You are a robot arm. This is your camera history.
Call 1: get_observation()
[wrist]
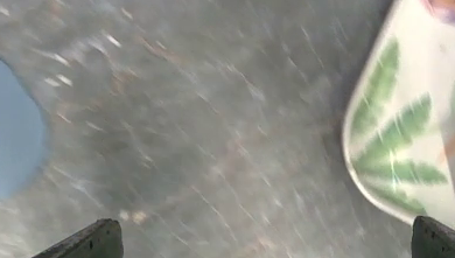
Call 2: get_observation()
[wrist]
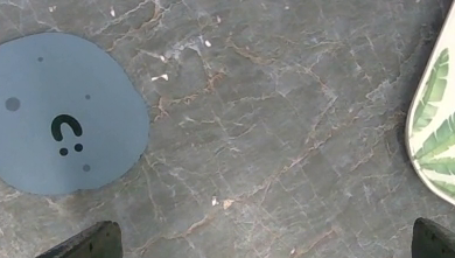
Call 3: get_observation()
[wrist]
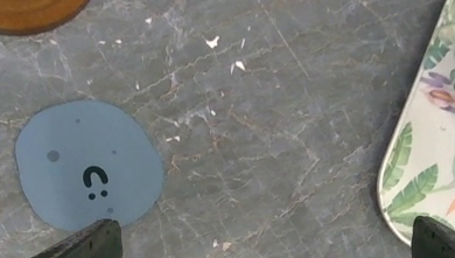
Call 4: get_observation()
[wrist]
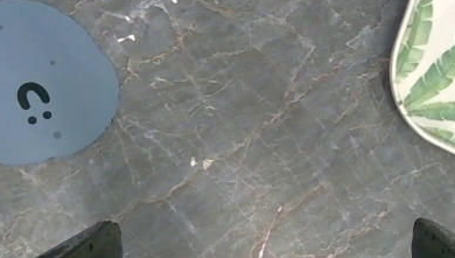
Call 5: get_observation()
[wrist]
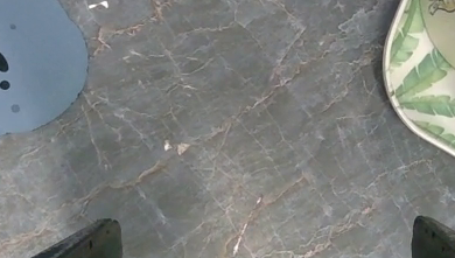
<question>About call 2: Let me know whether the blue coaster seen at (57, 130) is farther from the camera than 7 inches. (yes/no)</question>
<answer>Yes</answer>
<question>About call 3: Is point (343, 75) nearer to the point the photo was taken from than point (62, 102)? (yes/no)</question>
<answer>No</answer>
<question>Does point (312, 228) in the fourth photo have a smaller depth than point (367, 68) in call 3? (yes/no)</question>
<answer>Yes</answer>
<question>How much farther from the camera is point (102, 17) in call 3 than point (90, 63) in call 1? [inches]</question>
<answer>3.3</answer>
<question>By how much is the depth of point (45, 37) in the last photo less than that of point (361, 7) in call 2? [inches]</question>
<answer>3.0</answer>
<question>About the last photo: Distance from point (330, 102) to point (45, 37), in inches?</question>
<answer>5.9</answer>
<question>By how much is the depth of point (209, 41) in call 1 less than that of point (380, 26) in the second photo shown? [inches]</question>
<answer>1.8</answer>
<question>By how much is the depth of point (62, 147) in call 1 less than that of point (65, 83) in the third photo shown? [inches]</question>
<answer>2.8</answer>
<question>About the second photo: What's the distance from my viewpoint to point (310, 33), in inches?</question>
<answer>12.2</answer>
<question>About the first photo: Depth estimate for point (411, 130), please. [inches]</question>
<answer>11.8</answer>
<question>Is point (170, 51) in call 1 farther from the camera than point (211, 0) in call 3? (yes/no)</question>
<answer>No</answer>
